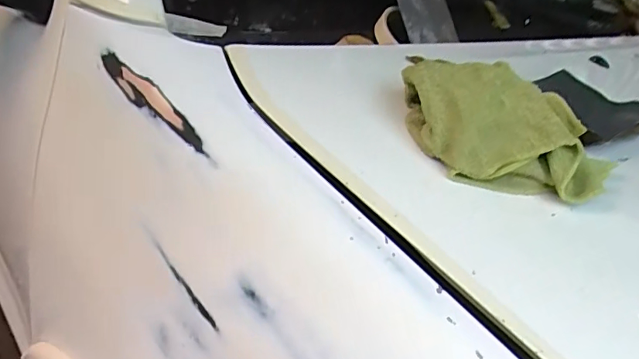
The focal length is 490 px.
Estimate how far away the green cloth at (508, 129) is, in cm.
35.6
